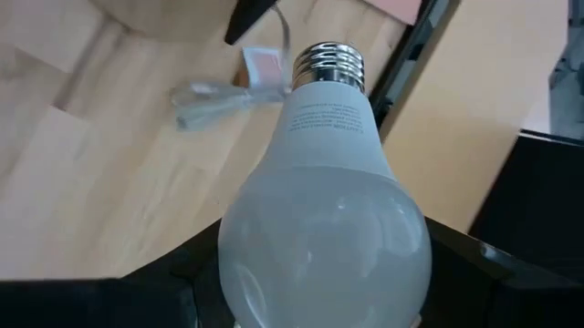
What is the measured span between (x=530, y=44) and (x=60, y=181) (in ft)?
3.66

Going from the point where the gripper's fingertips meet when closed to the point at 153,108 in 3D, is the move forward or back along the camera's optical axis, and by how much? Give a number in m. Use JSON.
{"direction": "forward", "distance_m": 0.192}

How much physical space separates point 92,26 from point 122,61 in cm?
3.4

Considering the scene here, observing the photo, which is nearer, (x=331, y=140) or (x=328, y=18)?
(x=331, y=140)

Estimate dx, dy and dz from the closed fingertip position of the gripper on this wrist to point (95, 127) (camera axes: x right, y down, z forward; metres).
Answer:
(-0.197, -0.054, 0.166)

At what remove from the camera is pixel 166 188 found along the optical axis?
13.18 inches

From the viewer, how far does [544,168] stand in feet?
3.26

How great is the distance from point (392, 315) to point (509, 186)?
121.1 cm

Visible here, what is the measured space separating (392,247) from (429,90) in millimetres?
594

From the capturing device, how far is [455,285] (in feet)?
0.22

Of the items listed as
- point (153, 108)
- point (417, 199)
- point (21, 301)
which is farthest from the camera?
point (417, 199)

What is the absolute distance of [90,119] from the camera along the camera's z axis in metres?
0.27

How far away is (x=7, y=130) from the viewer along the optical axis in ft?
0.79

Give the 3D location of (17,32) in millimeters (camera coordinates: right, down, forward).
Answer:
(-212, -102, 226)

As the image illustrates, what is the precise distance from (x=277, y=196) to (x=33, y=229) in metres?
0.32

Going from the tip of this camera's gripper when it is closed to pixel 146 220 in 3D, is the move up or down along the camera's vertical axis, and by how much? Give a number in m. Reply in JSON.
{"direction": "down", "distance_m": 0.044}

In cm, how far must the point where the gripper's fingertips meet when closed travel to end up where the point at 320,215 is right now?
4.7

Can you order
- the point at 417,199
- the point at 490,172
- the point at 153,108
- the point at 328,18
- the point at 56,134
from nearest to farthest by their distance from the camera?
1. the point at 56,134
2. the point at 153,108
3. the point at 328,18
4. the point at 417,199
5. the point at 490,172

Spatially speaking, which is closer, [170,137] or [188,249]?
[188,249]

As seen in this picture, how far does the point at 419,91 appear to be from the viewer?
0.56m

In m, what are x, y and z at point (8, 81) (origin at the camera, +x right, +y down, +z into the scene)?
(-0.225, -0.066, 0.231)

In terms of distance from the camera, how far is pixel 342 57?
0.319 ft

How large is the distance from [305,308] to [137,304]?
3.7 centimetres

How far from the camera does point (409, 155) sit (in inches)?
24.04

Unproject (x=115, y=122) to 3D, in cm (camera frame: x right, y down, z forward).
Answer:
(-17.3, -4.1, 28.4)

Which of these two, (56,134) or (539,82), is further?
(539,82)

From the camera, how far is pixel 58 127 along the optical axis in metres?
0.26
